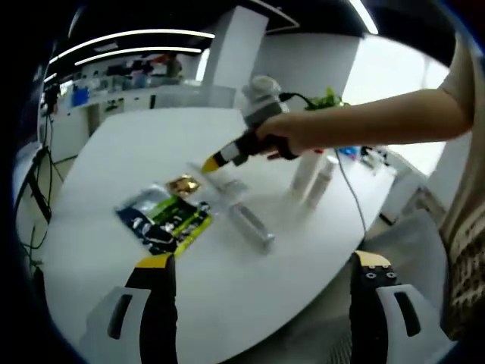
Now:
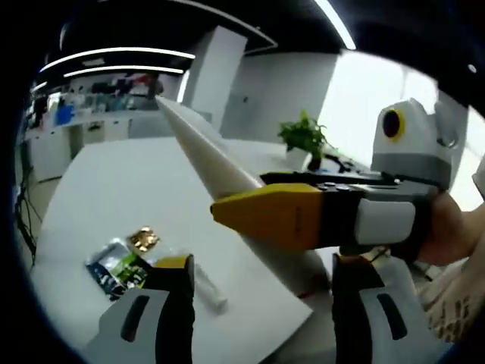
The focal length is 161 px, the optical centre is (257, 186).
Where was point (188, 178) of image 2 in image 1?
[223, 138]
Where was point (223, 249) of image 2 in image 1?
[265, 195]
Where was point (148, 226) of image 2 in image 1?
[188, 174]
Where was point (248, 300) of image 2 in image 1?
[293, 241]
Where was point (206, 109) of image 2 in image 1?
[229, 85]
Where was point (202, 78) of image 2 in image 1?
[223, 56]
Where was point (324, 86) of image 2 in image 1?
[347, 68]
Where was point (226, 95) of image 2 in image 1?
[249, 72]
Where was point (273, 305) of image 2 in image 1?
[315, 248]
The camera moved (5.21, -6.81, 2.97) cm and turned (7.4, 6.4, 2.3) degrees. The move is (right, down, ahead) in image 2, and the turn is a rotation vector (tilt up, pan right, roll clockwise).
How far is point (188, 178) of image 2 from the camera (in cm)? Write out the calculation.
Same point in image 1: (223, 138)
Lens distortion: too large to triangulate
Estimated depth ≈ 53.9 cm
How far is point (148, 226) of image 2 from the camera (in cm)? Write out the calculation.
Same point in image 1: (188, 174)
Lens distortion: too large to triangulate
Estimated depth ≈ 29.7 cm
